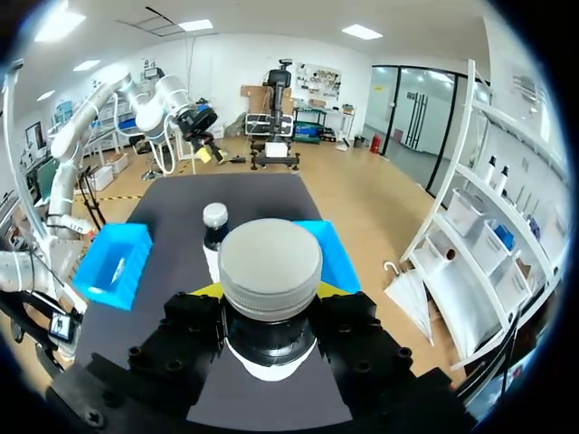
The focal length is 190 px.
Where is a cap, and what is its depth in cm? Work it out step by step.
Pixel: (215, 216)
Endpoints: (215, 202), (215, 227)
Apparent size = 227 - 202 = 25 px
Actual size ≈ 4.1 cm
Distance from the camera = focal length * actual size / apparent size = 190 * 4.1 / 25 = 31.2 cm
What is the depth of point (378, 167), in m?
3.163
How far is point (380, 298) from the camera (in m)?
1.169
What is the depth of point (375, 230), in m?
1.798
